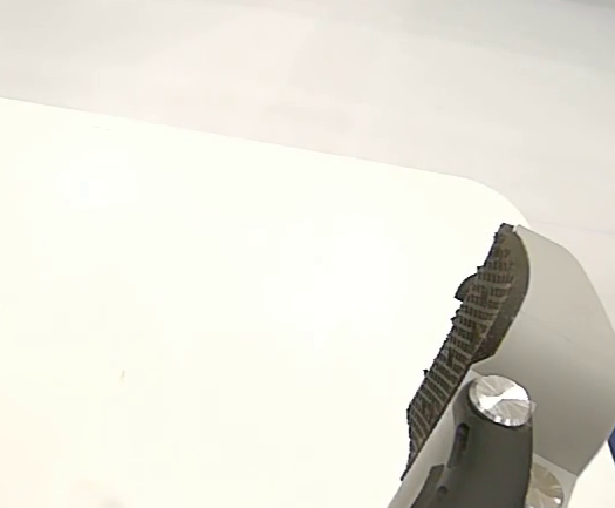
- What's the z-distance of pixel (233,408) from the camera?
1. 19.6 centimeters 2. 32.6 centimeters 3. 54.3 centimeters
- 2. 32.6 centimeters
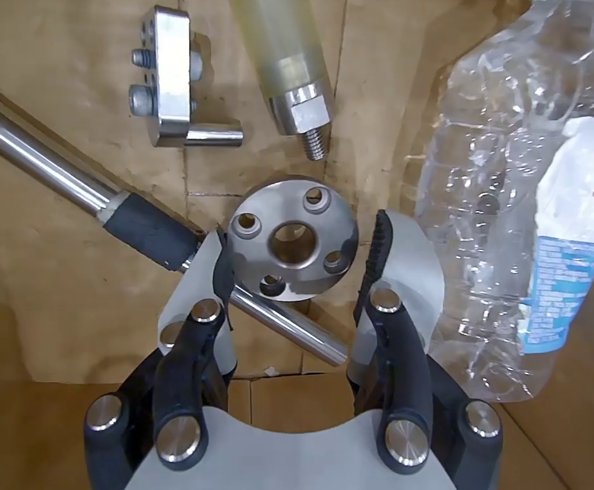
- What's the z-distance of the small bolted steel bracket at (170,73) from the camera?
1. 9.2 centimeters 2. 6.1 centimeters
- 1. 9.2 centimeters
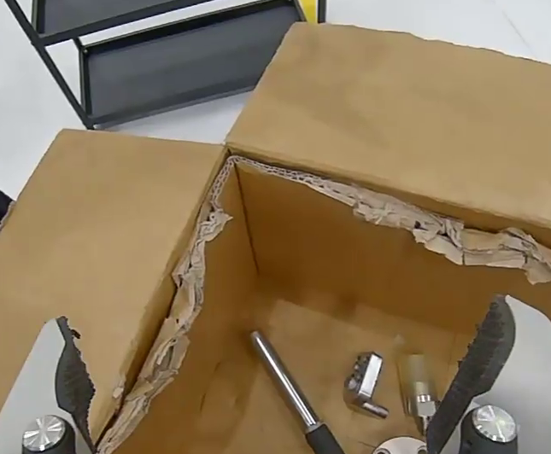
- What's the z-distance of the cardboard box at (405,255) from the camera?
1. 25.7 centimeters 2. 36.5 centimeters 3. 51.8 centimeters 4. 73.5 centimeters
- 1. 25.7 centimeters
